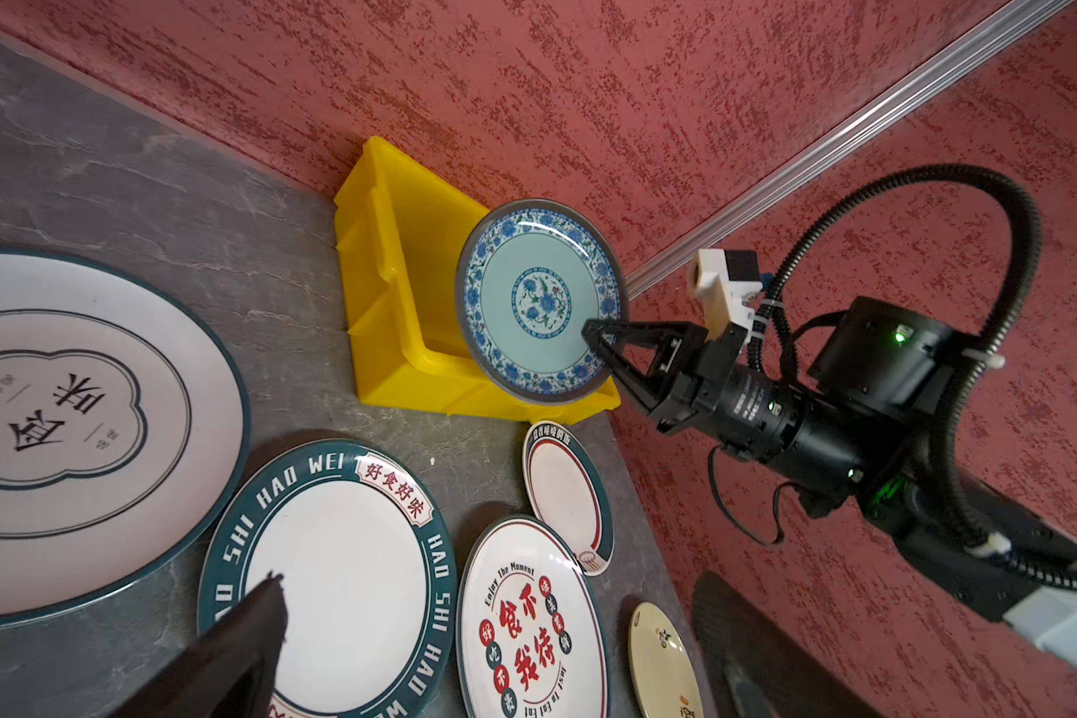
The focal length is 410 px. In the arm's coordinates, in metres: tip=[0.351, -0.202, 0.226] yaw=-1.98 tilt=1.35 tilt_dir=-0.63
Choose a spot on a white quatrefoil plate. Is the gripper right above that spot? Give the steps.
White quatrefoil plate: pixel (62, 301)
Where the gripper would land: (180, 705)
Gap right in the image ≈ -0.145 m
Gap up in the image ≈ 0.162 m
Image right, in the arm's axes = (cos(yaw), sin(yaw)) = (cos(-1.98), sin(-1.98)) = (-0.398, -0.917)
Image up, in the arm's axes = (-sin(yaw), cos(yaw)) = (0.917, -0.398)
Move = gap right × image right + gap up × image up = -0.145 × (-0.398, -0.917) + 0.162 × (0.917, -0.398) = (0.206, 0.068) m
New position = tip + move = (0.351, -0.202) + (0.206, 0.068) = (0.557, -0.134) m
Distance to move = √(0.206² + 0.068²) = 0.217 m
Lined up (within 0.02 m)? 0.217 ≥ 0.02, so no
